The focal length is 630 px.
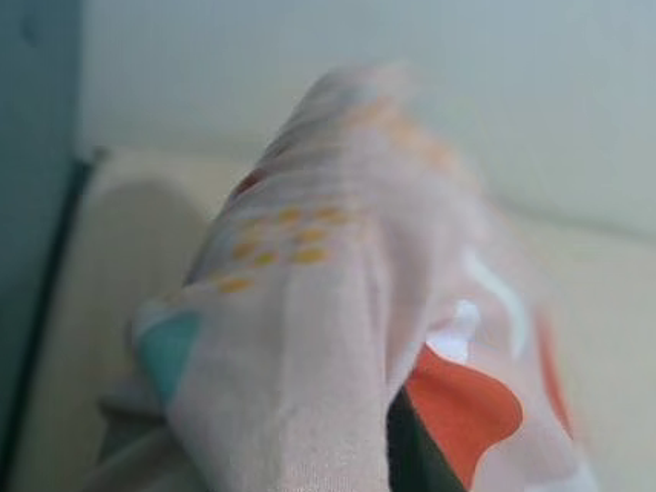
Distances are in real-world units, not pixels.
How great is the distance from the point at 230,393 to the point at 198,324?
1.5cm

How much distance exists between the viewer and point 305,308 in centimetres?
8.2

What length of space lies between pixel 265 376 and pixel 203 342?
1.2 cm

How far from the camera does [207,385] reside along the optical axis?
2.77 inches

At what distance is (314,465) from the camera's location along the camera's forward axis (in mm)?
62

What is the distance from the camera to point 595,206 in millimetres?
878

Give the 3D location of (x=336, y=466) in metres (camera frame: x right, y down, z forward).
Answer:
(0.001, 0.022, 0.062)

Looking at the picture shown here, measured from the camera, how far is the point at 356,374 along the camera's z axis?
0.07m

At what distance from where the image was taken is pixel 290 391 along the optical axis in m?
0.07

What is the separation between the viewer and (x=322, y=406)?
2.62 inches

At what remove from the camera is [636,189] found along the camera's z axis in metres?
0.86

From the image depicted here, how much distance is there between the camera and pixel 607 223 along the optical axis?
0.89 m

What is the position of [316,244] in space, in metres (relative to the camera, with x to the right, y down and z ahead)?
(-0.002, 0.000, 0.102)

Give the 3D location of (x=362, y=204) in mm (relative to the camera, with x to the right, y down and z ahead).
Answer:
(7, -8, 129)
